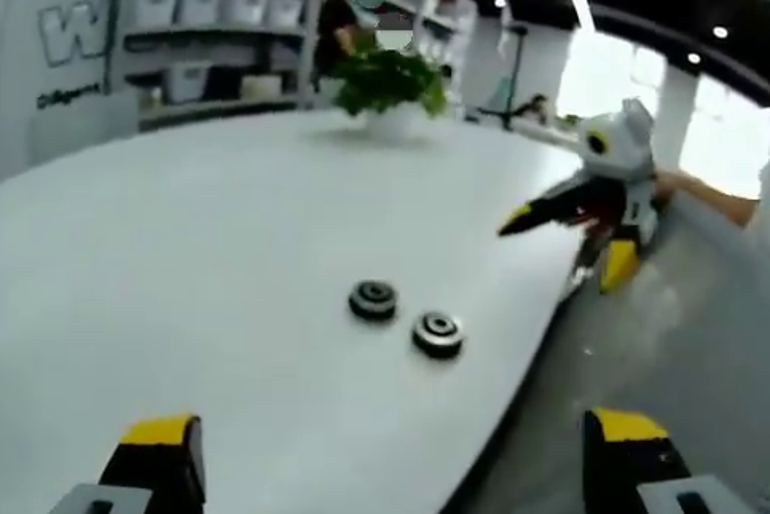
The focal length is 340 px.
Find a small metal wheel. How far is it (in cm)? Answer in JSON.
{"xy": [436, 331], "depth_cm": 26.9}
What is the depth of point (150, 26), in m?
1.277
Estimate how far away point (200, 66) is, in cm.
185.7
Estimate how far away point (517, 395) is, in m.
0.261
